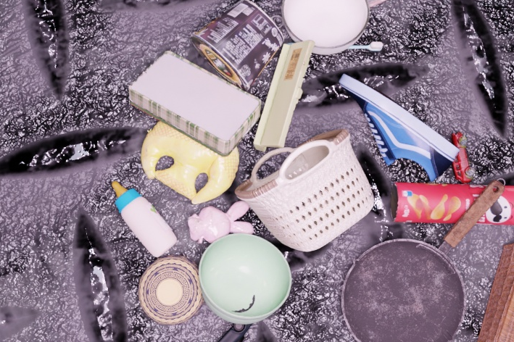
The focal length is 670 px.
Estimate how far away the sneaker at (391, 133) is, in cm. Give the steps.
Edge pixels: (339, 79), (454, 161)
Real span across the line of sight ≈ 24.4 cm
Apparent span = √((454 - 339)² + (161 - 79)²) = 141 px
Distance from the camera = focal length · real span / apparent span = 670 · 24.4 / 141 = 115.9 cm
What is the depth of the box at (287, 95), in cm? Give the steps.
Edge pixels: (299, 41), (265, 151)
Real span across the line of sight ≈ 19.5 cm
Apparent span = √((299 - 265)² + (151 - 41)²) = 115 px
Distance from the camera = focal length · real span / apparent span = 670 · 19.5 / 115 = 113.6 cm
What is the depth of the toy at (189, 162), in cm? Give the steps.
Edge pixels: (141, 149), (233, 181)
Real span across the line of sight ≈ 16.6 cm
Apparent span = √((233 - 141)² + (181 - 149)²) = 97 px
Distance from the camera = focal length · real span / apparent span = 670 · 16.6 / 97 = 114.7 cm
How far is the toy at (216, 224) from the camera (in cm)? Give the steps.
Edge pixels: (187, 222), (248, 209)
Real span across the line of sight ≈ 10.5 cm
Apparent span = √((248 - 187)² + (222 - 209)²) = 62 px
Distance from the camera = focal length · real span / apparent span = 670 · 10.5 / 62 = 113.5 cm
